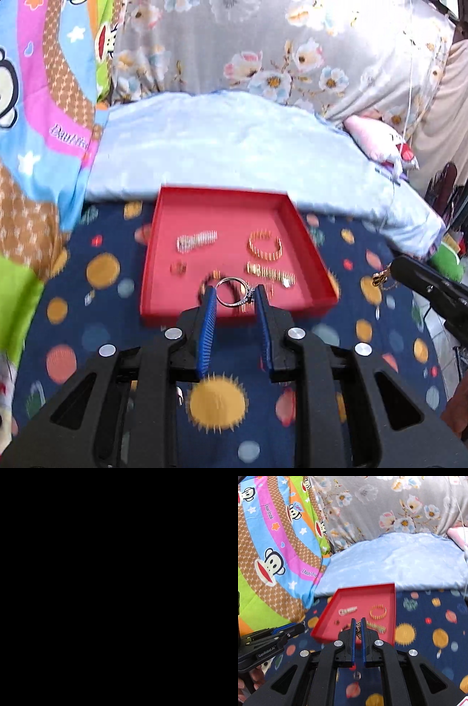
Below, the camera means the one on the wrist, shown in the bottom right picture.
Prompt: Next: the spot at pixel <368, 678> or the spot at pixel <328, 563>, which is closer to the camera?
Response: The spot at pixel <368, 678>

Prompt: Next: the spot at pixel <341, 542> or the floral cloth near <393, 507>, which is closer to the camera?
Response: The floral cloth near <393, 507>

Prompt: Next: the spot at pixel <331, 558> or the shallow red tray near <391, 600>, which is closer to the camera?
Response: The shallow red tray near <391, 600>

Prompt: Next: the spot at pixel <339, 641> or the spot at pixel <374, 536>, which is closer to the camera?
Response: The spot at pixel <339, 641>

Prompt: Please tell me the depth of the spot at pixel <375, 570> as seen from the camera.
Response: 21.0 in

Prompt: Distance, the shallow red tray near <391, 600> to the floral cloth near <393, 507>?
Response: 35.8 in

